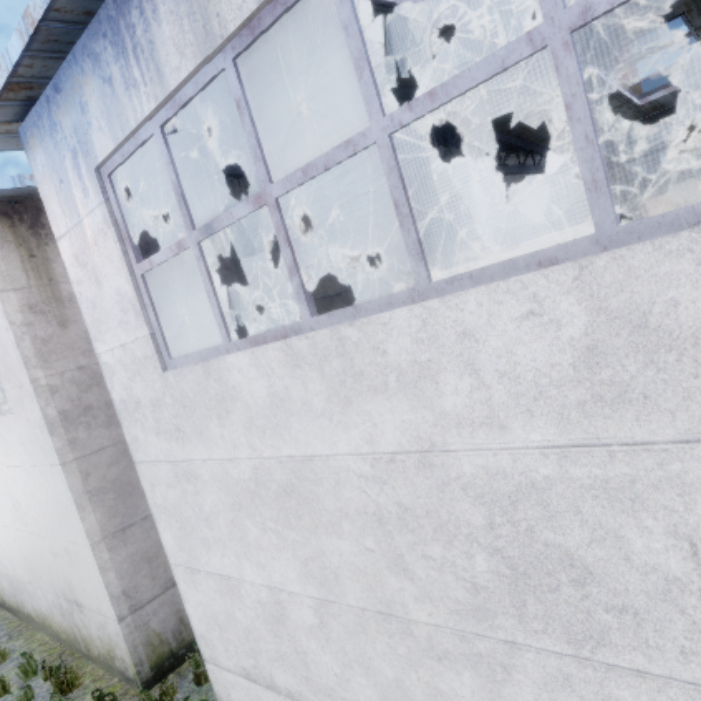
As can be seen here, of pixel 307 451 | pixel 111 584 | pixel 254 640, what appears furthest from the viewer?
pixel 111 584

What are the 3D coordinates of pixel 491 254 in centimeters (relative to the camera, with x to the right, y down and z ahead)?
(362, -243, 1334)

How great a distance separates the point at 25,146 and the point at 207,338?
9.73 ft

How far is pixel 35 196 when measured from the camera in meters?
8.72

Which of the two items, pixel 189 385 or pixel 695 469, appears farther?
pixel 189 385

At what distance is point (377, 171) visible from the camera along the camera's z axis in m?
10.3

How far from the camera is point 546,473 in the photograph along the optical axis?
2.92 m

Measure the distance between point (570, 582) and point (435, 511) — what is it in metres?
0.93

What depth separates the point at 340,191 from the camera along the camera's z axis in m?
9.68

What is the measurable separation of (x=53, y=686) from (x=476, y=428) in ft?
32.6

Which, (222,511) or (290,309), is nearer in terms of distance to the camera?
(222,511)

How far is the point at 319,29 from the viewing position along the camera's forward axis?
6.36m

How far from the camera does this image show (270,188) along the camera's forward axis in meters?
3.89

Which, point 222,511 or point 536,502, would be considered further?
point 222,511

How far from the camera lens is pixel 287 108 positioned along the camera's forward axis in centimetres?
878

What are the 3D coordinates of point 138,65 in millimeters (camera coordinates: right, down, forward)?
(-1715, -2321, 4461)

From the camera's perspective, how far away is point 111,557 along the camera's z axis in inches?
342

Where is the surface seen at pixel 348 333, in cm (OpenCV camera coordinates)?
(0, -11, 366)

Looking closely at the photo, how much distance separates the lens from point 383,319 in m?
3.42

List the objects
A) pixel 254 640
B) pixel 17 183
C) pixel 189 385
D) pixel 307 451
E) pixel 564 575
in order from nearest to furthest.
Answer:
pixel 564 575 → pixel 307 451 → pixel 189 385 → pixel 254 640 → pixel 17 183

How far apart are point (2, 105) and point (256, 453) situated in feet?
14.5

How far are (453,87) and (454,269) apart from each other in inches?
371

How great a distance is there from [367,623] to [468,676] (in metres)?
0.94
